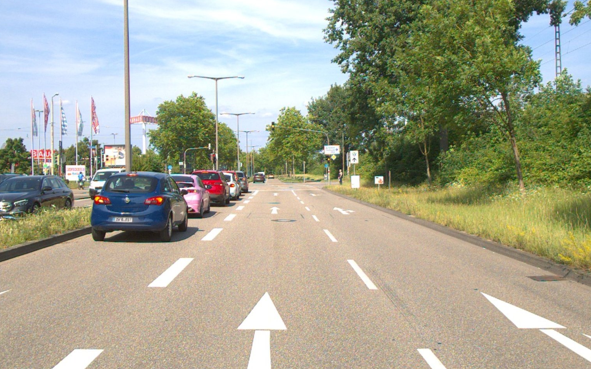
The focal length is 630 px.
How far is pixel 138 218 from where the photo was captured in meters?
13.2

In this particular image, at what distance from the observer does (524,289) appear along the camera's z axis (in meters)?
8.40

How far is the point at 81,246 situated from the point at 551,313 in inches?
364

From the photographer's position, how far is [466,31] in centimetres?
2069

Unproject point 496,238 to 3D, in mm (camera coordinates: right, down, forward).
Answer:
(4255, 1077, 13251)

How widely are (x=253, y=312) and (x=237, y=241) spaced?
716 centimetres

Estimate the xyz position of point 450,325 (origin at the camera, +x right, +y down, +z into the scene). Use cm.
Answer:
(159, 137, 643)

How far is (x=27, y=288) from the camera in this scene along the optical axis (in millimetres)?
8058

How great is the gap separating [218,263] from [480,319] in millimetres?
5121

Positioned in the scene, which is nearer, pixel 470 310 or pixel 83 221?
pixel 470 310

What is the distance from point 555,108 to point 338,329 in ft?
100

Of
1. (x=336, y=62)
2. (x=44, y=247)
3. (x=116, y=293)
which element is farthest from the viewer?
(x=336, y=62)

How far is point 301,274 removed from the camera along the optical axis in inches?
379

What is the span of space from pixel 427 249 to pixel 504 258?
166 centimetres

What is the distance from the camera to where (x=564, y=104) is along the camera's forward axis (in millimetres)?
33475

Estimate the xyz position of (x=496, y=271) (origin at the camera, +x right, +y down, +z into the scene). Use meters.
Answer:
(3.19, 1.32, 9.94)

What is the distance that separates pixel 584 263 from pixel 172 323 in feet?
20.9

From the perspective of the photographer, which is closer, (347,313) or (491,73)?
(347,313)

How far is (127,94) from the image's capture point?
927 inches

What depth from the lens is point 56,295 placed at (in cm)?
778

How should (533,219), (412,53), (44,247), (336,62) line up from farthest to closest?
(336,62), (412,53), (533,219), (44,247)

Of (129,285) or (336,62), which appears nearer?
(129,285)

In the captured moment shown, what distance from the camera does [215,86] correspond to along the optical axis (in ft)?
194
